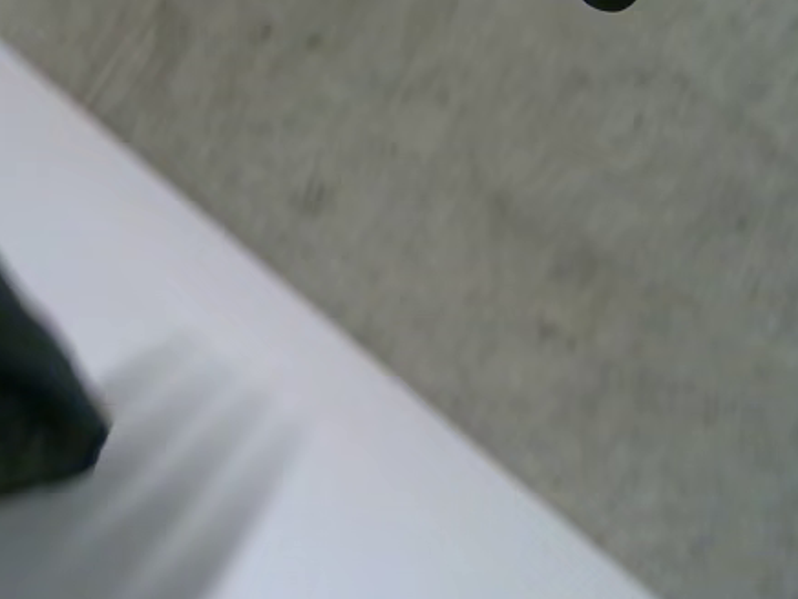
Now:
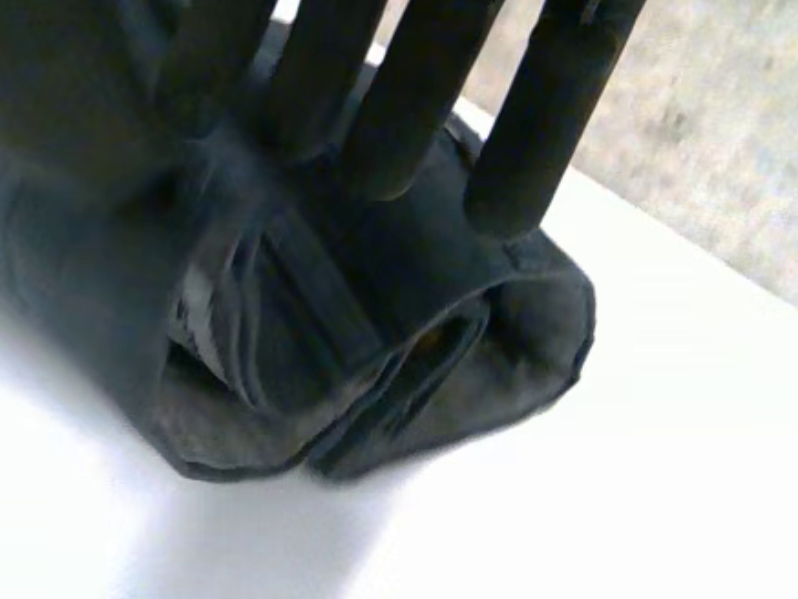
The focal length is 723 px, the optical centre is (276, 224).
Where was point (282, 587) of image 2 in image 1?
out of view
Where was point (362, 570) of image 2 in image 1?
out of view
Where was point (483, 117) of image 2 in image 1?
[141, 167]
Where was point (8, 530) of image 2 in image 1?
out of view
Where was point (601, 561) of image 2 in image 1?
out of view
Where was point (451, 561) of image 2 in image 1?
out of view
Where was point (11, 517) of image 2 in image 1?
out of view
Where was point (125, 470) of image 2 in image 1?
out of view
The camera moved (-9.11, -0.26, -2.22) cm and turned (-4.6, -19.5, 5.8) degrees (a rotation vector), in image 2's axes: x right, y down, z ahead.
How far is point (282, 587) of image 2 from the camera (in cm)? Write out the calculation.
In image 1: out of view, so can't triangulate
Depth by eye ≈ 20.4 cm
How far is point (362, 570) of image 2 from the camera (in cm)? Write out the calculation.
In image 1: out of view, so can't triangulate
Depth by eye ≈ 21.7 cm
